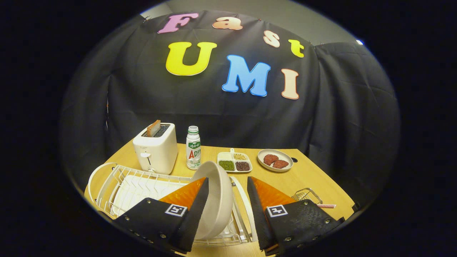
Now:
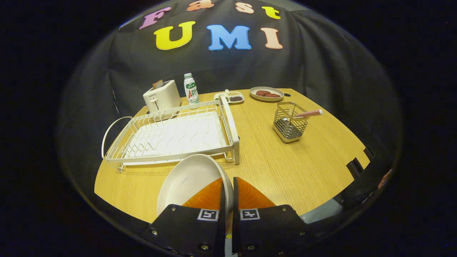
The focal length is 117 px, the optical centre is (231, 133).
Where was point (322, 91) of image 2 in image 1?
[325, 149]
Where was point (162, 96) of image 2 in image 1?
[157, 153]
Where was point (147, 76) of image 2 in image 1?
[146, 102]
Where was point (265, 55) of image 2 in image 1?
[278, 106]
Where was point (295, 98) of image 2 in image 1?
[301, 163]
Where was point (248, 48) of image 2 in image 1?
[264, 94]
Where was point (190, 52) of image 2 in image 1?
[201, 86]
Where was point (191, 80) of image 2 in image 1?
[196, 139]
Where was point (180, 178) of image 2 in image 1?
out of view
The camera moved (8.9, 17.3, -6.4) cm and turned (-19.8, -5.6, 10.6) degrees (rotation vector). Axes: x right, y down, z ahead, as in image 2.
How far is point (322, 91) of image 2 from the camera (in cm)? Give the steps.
In image 1: (325, 149)
Lens distortion: too large to triangulate
Depth ≈ 73.4 cm
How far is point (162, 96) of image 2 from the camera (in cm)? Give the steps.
In image 1: (157, 153)
Lens distortion: too large to triangulate
Depth ≈ 40.5 cm
